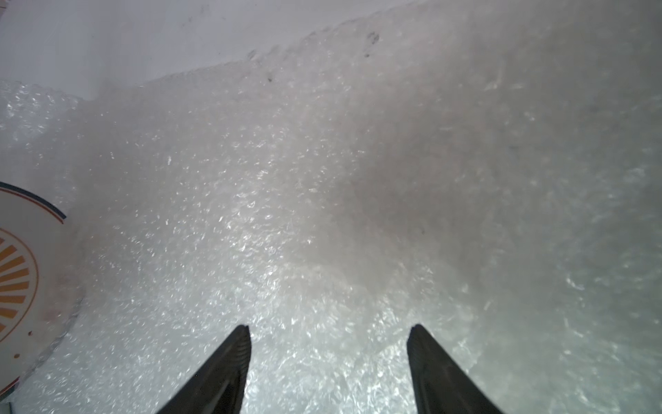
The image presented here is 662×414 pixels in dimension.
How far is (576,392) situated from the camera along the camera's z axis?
106 millimetres

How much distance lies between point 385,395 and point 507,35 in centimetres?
19.4

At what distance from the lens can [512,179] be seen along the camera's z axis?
0.11 m

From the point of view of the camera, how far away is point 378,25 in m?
0.14

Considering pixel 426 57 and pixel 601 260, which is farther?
pixel 426 57

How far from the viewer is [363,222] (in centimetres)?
14.3

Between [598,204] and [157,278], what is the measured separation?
0.31m

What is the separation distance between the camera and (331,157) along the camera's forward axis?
15.1 centimetres

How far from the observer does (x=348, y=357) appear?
0.485 feet

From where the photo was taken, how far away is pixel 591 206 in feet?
0.34

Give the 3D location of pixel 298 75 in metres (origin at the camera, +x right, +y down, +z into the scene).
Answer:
(-0.021, -0.083, 0.160)

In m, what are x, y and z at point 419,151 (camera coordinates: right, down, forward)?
(0.051, -0.028, 0.131)

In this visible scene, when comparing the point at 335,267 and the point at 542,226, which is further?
the point at 335,267

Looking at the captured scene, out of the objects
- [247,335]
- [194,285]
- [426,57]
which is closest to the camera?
[247,335]

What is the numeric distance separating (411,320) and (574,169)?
10.4 centimetres

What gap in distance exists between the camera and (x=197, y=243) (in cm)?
19.8

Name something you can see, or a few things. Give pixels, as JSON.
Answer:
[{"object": "sunburst plate", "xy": [22, 272]}]

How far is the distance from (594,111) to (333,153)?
4.88 inches
